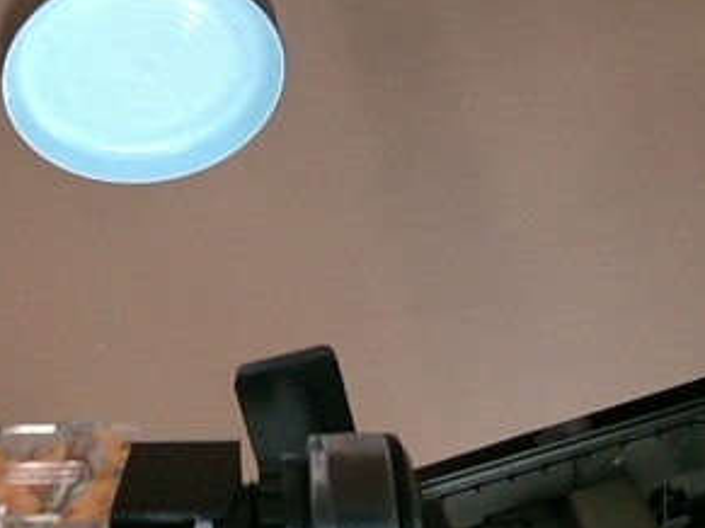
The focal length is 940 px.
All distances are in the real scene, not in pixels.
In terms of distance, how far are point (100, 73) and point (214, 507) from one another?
0.52 metres

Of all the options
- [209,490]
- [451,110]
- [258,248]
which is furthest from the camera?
[258,248]

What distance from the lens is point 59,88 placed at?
1.976 ft

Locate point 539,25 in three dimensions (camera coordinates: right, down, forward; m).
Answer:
(0.133, -0.173, 0.682)

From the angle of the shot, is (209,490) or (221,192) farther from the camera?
(221,192)

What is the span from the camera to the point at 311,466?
139mm

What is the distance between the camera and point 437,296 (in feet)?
3.08

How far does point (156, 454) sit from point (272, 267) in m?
0.69

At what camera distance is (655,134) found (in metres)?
0.82

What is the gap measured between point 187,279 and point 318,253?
11.8cm

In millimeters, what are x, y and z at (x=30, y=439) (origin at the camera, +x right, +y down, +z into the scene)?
(-50, 27, 144)

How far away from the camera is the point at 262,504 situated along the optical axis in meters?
0.13

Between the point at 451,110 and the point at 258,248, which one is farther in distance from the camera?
the point at 258,248

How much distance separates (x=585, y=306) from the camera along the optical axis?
1031 mm

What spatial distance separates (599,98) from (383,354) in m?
0.37

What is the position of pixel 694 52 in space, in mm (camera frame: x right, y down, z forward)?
(264, -166, 749)

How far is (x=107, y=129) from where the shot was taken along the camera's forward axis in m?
0.64

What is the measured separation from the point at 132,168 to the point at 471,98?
26.3 cm

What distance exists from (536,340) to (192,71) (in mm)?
580

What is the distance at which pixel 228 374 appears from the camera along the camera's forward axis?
37.89 inches

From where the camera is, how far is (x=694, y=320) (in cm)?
112.0

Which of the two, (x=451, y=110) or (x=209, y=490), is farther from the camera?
(x=451, y=110)

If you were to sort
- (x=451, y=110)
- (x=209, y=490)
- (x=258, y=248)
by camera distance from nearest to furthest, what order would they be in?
(x=209, y=490)
(x=451, y=110)
(x=258, y=248)
